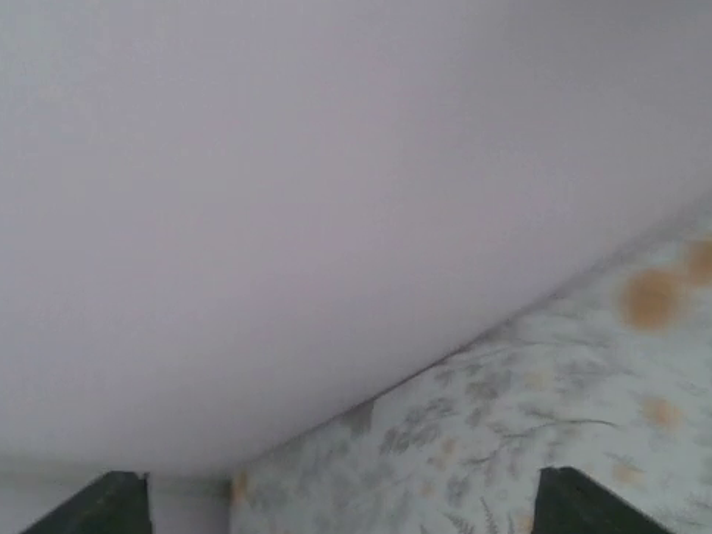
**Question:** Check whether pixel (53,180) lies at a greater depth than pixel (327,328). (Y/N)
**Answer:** N

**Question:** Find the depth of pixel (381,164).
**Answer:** 31.5 cm

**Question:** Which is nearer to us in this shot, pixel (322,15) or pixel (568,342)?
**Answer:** pixel (322,15)

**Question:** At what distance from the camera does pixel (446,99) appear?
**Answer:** 28.1 cm

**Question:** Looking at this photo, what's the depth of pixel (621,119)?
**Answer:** 29.4 cm

